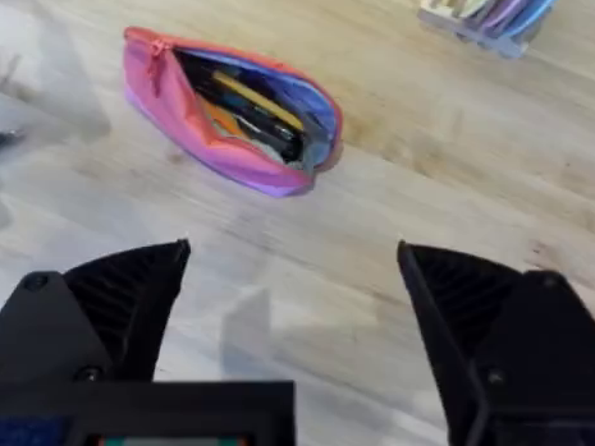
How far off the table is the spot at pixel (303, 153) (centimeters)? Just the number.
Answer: 3.1
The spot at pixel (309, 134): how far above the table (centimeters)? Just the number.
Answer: 2.8
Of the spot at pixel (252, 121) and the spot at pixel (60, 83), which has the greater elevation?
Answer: spot at pixel (252, 121)
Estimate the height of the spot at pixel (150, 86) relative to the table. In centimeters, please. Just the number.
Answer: 5.2
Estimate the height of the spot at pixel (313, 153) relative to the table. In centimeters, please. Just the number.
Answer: 4.1
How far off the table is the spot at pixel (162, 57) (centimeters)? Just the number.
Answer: 8.8
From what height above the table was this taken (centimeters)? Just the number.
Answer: 45.8
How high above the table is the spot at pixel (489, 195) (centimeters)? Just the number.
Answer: 0.0
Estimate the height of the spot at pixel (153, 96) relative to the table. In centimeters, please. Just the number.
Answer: 4.4
